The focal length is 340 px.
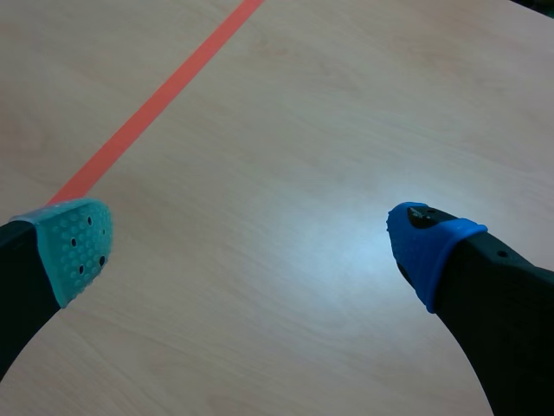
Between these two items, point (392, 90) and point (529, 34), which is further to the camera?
point (529, 34)

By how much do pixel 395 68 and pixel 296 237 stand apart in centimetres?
25.0

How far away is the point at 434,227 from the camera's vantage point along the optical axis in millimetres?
89

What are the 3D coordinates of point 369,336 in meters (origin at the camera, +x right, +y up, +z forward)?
(0.070, -0.105, 0.272)

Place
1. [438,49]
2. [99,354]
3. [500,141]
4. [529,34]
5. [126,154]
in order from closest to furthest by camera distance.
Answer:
1. [99,354]
2. [126,154]
3. [500,141]
4. [438,49]
5. [529,34]

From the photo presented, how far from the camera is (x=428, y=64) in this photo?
41.4cm

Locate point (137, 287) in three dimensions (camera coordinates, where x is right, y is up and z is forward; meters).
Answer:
(-0.115, -0.064, 0.266)

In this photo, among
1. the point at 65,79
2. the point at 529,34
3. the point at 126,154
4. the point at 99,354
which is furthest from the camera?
the point at 529,34

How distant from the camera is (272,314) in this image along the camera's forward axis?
0.886ft

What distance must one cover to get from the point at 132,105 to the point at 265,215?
17.6 cm

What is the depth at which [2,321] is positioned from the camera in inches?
2.88

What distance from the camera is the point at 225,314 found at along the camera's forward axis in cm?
26.6

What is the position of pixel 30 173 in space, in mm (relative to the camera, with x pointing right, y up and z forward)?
(-221, 29, 293)

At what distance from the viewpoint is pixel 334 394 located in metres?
0.252

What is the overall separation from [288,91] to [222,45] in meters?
0.097

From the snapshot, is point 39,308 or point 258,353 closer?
point 39,308

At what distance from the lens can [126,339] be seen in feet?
0.818

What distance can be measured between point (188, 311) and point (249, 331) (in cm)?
5.0

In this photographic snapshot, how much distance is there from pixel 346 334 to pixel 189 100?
26.7 cm

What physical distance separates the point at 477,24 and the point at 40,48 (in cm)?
54.0

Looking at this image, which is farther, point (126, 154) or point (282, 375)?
point (126, 154)

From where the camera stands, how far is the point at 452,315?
3.43 inches

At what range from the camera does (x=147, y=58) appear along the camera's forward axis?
1.187 ft
